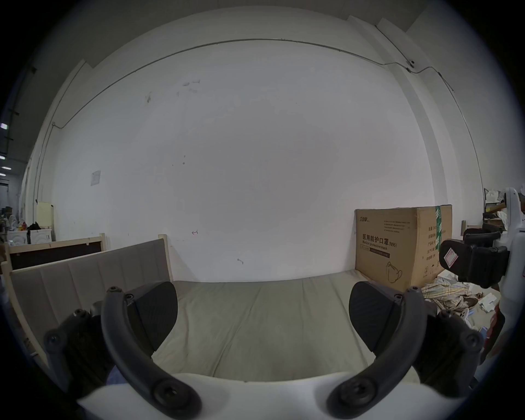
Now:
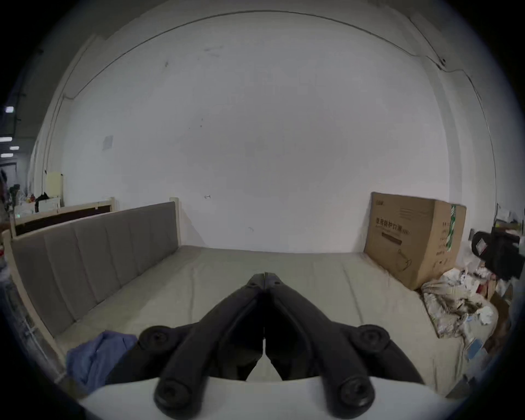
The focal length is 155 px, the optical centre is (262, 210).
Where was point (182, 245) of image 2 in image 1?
[174, 280]
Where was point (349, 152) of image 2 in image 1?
[328, 175]
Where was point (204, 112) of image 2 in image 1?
[186, 149]
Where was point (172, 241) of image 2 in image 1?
[163, 277]
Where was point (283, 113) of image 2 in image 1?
[260, 145]
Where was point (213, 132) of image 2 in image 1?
[195, 168]
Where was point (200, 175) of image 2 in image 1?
[185, 211]
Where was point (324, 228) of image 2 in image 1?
[312, 252]
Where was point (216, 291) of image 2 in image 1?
[210, 324]
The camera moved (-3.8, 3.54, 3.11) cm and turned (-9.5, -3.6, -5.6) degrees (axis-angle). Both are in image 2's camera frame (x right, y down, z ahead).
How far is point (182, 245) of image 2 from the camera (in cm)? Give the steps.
Match in image 1: (174, 280)
Lens distortion: too large to triangulate
Depth ≈ 114.7 cm
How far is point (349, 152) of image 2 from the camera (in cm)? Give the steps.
Match in image 1: (328, 175)
Lens distortion: too large to triangulate
Depth ≈ 99.3 cm
